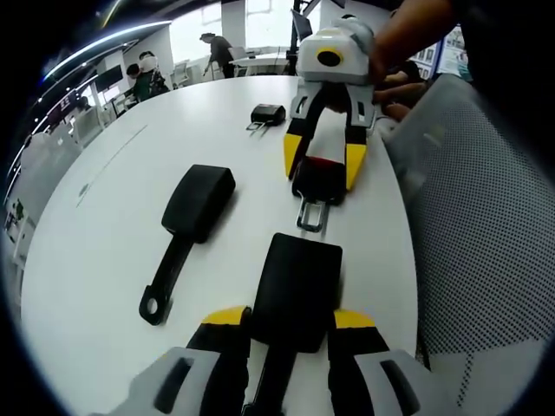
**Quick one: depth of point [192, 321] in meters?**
Maybe 0.112 m.

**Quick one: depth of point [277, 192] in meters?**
Maybe 0.182 m.

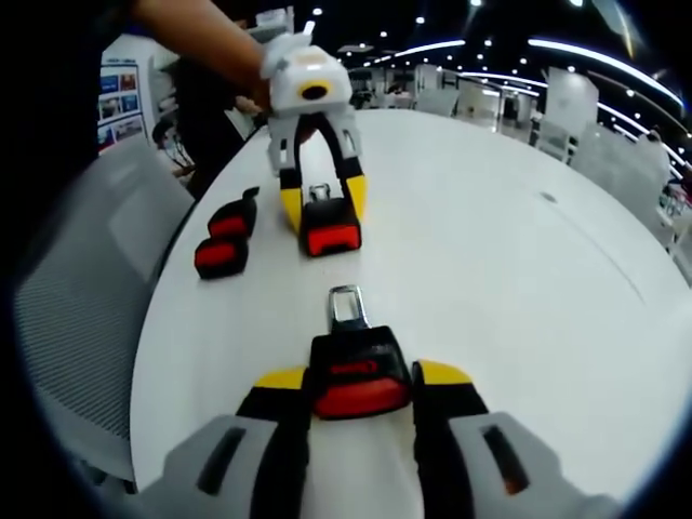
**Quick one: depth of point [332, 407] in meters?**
Maybe 0.089 m.

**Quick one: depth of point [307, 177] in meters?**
Maybe 0.356 m.

